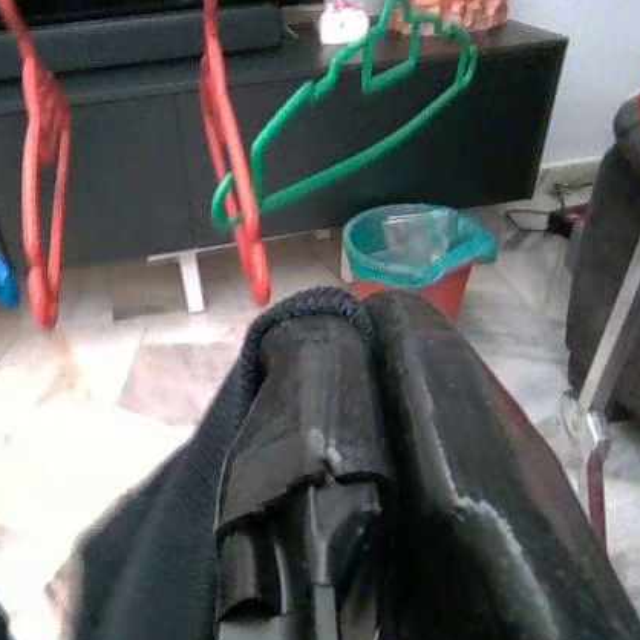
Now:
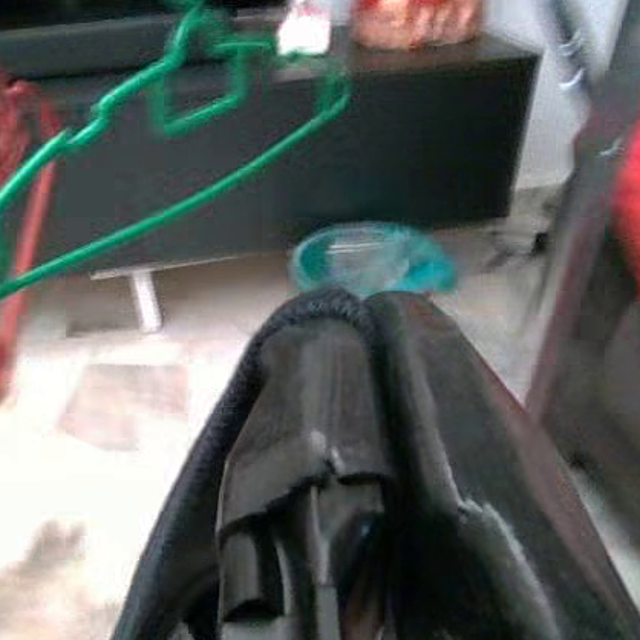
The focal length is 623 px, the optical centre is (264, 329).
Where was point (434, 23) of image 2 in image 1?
[465, 11]
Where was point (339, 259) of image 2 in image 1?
[391, 230]
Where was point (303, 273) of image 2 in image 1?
[353, 248]
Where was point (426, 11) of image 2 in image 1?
[459, 0]
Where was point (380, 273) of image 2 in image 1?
[427, 246]
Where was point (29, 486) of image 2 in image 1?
[101, 458]
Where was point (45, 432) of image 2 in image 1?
[107, 409]
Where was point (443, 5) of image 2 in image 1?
out of view
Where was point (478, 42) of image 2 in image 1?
[504, 28]
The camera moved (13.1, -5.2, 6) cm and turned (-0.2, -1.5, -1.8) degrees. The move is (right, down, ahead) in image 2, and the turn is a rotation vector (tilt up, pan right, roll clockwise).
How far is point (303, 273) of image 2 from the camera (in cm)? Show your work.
In image 1: (353, 248)
Lens distortion: small
Without the rotation = (353, 248) rotated by (0.2, 1.5, 1.8) degrees = (372, 249)
Disparity in x = 372 − 303 = 69 px
Pixels from centre = 372 − 264 = 108 px
Depth = (focal length × move right − pixels from centre × move ahead) / disparity = (623 × 13.1 − 108 × 6) / 69 = (8161.3 − 648) / 69 = 7513.3 / 69 = 108.9 cm
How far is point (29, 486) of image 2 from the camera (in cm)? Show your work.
In image 1: (101, 458)
Lens distortion: small
Without the rotation = (101, 458) rotated by (0.2, 1.5, 1.8) degrees = (115, 450)
Disparity in x = 115 − 29 = 86 px
Pixels from centre = 115 − 264 = -149 px
Depth = (focal length × move right − pixels from centre × move ahead) / disparity = (623 × 13.1 − (-149) × 6) / 86 = (8161.3 − (-894)) / 86 = 9055.3 / 86 = 105.3 cm
